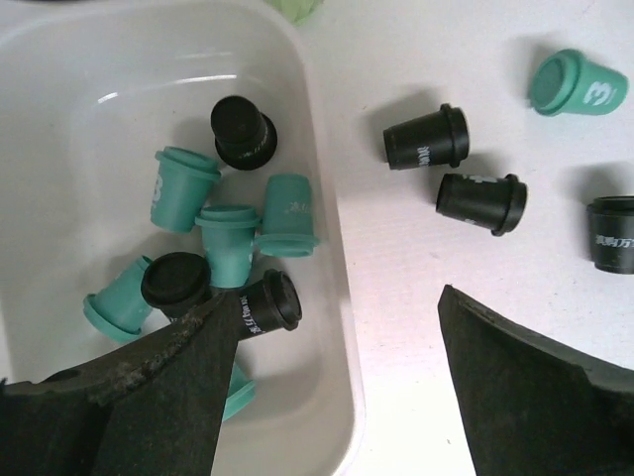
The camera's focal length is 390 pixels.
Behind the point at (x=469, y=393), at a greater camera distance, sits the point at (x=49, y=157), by 107 millimeters.
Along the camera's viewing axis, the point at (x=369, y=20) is 235 millimeters out.
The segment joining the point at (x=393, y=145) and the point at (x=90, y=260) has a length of 194 millimeters.
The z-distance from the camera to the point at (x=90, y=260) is 237 millimeters.
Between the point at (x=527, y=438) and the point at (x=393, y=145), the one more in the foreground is the point at (x=527, y=438).
